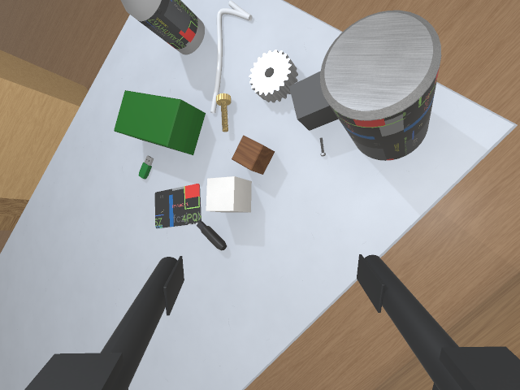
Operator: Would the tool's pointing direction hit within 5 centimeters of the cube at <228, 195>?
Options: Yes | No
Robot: Yes
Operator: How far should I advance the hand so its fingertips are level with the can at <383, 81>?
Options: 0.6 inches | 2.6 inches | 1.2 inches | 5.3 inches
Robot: 0.6 inches
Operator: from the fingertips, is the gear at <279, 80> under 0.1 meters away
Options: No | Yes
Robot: No
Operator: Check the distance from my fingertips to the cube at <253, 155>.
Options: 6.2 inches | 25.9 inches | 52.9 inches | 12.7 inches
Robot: 6.2 inches
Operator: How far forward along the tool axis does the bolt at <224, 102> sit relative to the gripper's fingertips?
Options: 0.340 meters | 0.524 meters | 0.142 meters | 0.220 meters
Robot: 0.220 meters
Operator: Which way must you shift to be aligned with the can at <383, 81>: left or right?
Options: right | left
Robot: right
